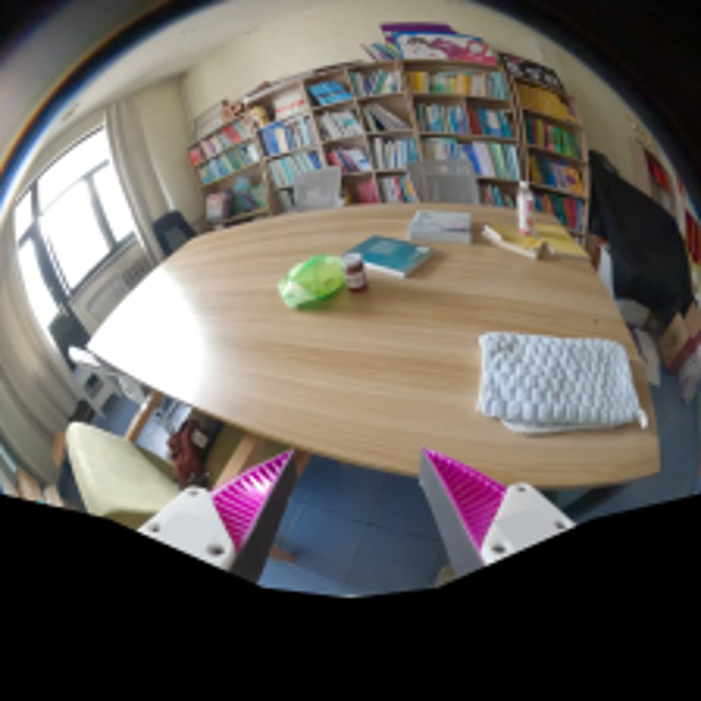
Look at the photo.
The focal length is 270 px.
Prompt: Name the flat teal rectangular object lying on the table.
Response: A book

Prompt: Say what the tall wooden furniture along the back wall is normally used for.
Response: Storing books

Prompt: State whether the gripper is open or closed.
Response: The gripper is open.

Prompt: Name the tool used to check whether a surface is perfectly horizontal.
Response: A spirit level

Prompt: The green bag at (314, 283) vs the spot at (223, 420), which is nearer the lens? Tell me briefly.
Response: Closer: the spot at (223, 420)

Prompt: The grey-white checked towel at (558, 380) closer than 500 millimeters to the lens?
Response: yes

